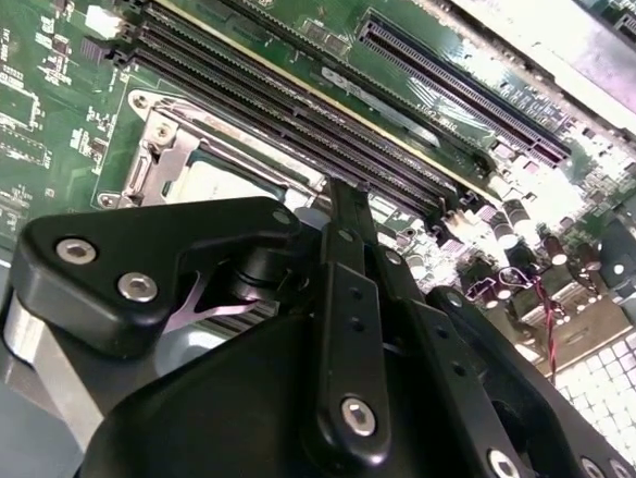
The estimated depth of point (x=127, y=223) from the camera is 0.083 m.
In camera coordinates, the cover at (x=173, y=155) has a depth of 0.169 m.
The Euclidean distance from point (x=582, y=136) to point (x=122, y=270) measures 0.167 m.
